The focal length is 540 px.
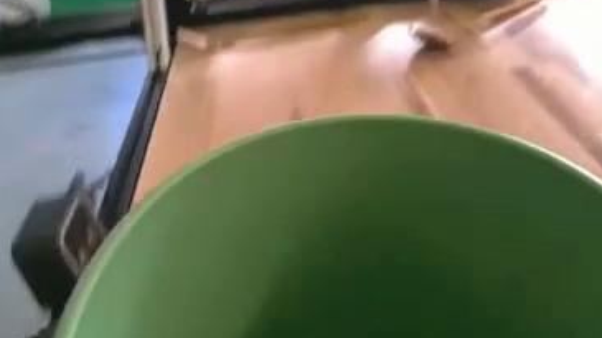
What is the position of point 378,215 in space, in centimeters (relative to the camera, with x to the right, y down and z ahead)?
(1.5, 0.9, 10.2)

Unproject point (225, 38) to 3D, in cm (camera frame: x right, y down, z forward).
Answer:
(-8.5, -14.7, 61.8)

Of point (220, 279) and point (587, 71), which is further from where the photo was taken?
point (587, 71)

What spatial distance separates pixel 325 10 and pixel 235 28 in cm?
11.2

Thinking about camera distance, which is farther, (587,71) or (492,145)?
(587,71)

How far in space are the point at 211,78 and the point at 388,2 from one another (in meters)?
0.258

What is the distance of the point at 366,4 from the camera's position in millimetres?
663

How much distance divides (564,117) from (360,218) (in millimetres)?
359

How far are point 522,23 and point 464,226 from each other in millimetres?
530

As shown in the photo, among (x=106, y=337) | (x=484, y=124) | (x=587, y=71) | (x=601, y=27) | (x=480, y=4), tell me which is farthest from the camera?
(x=480, y=4)

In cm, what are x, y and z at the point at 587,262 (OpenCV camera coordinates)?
(4.7, 1.5, 8.4)

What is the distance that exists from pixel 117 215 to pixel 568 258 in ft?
1.067

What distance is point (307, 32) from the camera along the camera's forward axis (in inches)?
23.96

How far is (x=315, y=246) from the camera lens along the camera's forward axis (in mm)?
104

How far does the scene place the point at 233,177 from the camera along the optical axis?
0.299 feet

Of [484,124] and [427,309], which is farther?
[484,124]

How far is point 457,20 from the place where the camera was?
58.7 centimetres

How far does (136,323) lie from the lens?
8.2 centimetres

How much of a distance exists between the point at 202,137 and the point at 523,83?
277 mm

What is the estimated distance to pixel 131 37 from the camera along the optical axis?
2.149 ft

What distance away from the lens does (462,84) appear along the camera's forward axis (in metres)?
0.465

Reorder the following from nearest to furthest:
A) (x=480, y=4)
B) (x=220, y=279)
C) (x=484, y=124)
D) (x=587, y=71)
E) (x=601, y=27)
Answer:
(x=220, y=279)
(x=484, y=124)
(x=587, y=71)
(x=601, y=27)
(x=480, y=4)

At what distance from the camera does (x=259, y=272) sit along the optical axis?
0.333ft
